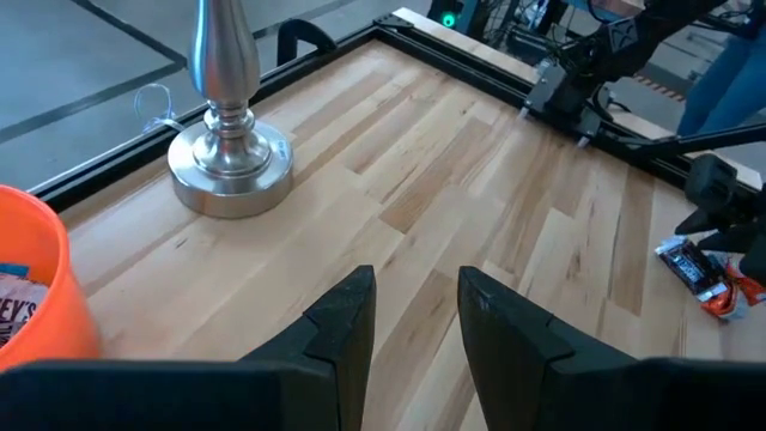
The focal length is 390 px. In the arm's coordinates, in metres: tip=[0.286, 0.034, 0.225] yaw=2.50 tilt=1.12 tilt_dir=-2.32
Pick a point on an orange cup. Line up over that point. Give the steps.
Orange cup: at (60, 333)
Spot straight below the gripper: below the image
Error right in the image ≈ -0.172 m
Error up in the image ≈ 0.045 m
Image right, in the arm's axes = (cos(yaw), sin(yaw)) = (cos(2.50), sin(2.50)) = (-0.801, 0.598)
Image up, in the arm's axes = (-sin(yaw), cos(yaw)) = (-0.598, -0.801)
Move = error right * image right + error up * image up = -0.172 * (-0.801, 0.598) + 0.045 * (-0.598, -0.801) = (0.111, -0.139) m
Target = tip + move = (0.286, 0.034) + (0.111, -0.139) = (0.397, -0.105) m
Length of the move = sqrt(0.111^2 + (-0.139)^2) = 0.178 m
Lined up to begin with (within 0.02 m)? 0.178 >= 0.02, so no
